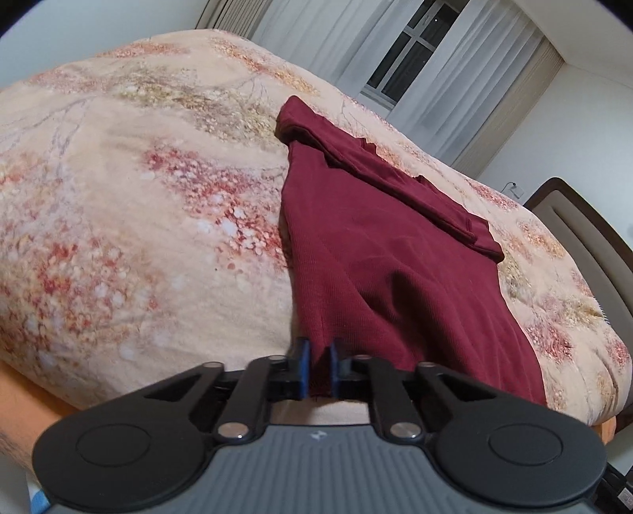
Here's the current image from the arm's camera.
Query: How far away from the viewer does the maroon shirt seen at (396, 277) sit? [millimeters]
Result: 208 millimetres
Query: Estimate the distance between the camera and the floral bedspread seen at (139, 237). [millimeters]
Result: 137 millimetres
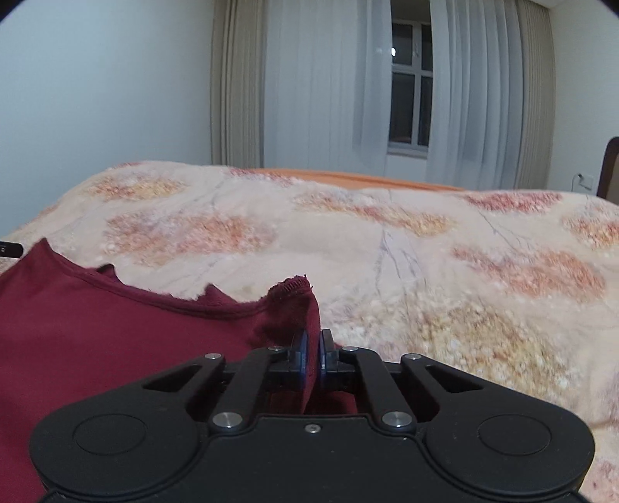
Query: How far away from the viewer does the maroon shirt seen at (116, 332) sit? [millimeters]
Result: 182 millimetres
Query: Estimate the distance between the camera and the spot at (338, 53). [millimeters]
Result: 2002 millimetres
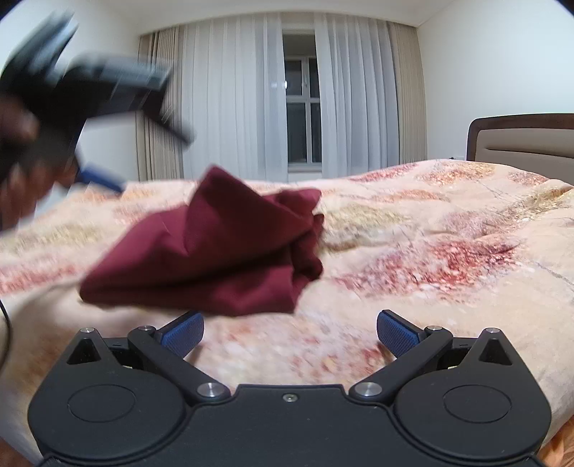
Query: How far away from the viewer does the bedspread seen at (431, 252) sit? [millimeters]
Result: 275 millimetres
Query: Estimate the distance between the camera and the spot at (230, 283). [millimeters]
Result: 166 millimetres
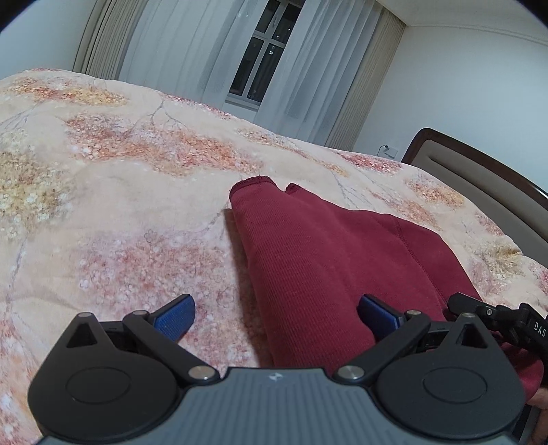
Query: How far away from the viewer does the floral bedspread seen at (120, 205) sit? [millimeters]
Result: 172 millimetres
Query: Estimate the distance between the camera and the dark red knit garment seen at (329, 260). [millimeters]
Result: 148 millimetres
